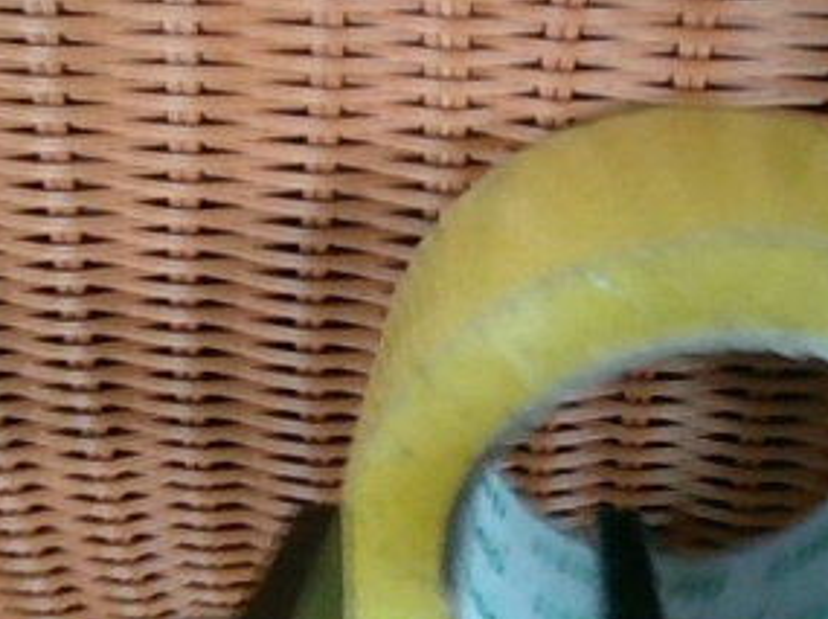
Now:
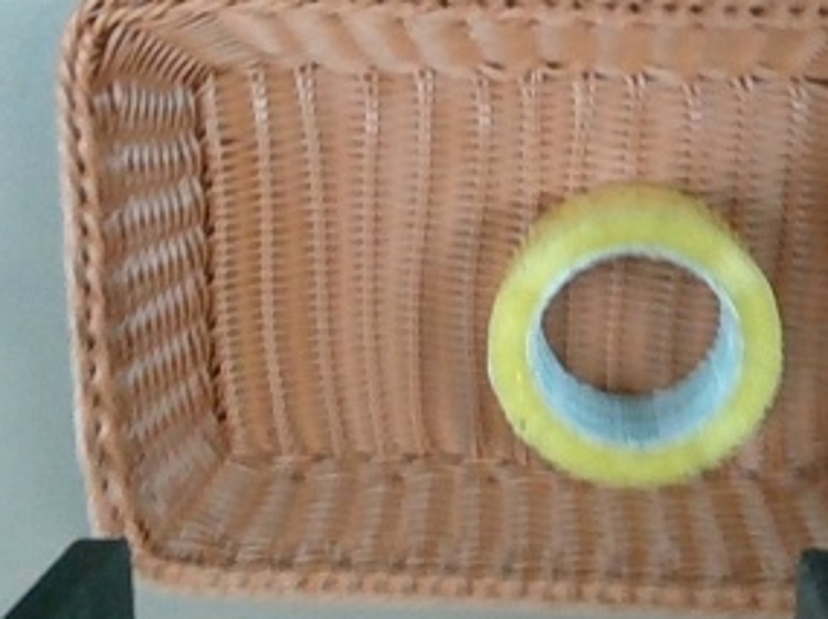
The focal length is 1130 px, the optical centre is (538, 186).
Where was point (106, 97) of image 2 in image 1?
out of view
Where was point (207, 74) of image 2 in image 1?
out of view
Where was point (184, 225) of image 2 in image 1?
out of view
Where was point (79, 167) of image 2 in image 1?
out of view
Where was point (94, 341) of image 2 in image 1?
out of view
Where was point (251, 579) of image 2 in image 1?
out of view
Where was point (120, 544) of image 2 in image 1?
on the gripper
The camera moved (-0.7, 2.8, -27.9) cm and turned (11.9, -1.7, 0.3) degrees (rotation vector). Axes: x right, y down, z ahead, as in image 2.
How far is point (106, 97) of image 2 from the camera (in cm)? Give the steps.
Same point in image 1: out of view, so can't triangulate
Depth by eye ≈ 41.9 cm
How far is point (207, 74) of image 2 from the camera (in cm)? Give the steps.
Same point in image 1: out of view, so can't triangulate
Depth by eye ≈ 46.0 cm
